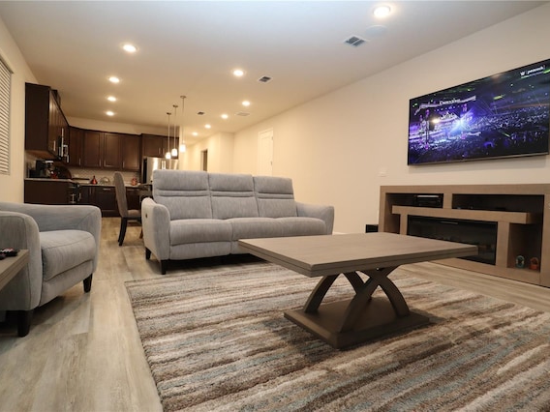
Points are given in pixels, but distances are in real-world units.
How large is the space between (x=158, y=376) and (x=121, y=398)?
0.14 m

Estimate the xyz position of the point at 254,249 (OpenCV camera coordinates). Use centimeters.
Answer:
(-10, 21, 148)

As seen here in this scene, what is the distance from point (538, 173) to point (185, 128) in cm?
778

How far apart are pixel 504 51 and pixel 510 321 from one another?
2.79 m

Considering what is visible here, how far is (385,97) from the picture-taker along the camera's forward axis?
4346 mm

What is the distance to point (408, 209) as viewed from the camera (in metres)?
3.52

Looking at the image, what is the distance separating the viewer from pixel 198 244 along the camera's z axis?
2707mm

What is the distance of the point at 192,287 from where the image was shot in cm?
219

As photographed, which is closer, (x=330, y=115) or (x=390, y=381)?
(x=390, y=381)

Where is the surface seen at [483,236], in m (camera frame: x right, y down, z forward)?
(1.98, 0.29, 2.95)

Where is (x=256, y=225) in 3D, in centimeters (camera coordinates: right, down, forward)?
(-18, 19, 298)

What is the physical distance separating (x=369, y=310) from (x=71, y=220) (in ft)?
6.41

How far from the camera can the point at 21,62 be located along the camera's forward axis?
4095 millimetres

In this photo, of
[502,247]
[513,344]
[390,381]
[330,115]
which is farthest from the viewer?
[330,115]

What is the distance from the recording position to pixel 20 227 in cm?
134

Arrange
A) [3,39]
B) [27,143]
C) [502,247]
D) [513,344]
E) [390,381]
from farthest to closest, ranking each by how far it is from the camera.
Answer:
1. [27,143]
2. [3,39]
3. [502,247]
4. [513,344]
5. [390,381]

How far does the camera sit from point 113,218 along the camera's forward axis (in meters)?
7.36

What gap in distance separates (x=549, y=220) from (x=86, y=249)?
11.1 feet

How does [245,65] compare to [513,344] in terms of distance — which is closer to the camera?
[513,344]

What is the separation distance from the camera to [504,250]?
2730 millimetres

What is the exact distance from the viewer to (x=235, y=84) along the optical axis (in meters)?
5.13

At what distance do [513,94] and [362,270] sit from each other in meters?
2.85
